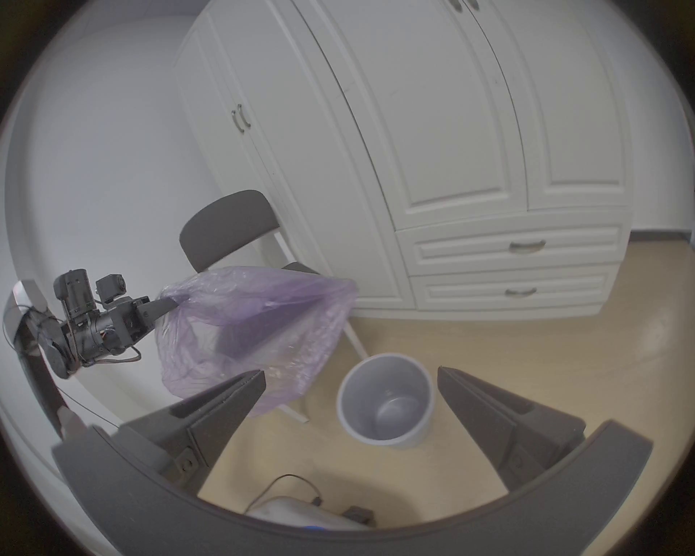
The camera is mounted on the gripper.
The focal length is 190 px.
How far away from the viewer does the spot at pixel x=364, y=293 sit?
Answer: Somewhere near 0.843 meters.
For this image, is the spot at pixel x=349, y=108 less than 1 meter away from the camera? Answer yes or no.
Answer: Yes.
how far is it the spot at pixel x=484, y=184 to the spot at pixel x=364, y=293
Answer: roughly 0.615 meters
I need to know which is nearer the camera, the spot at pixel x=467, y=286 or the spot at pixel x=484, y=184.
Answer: Should be the spot at pixel x=484, y=184.
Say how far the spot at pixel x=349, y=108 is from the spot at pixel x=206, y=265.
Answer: That's roughly 0.723 meters.
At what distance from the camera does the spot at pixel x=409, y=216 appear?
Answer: About 0.537 meters from the camera.
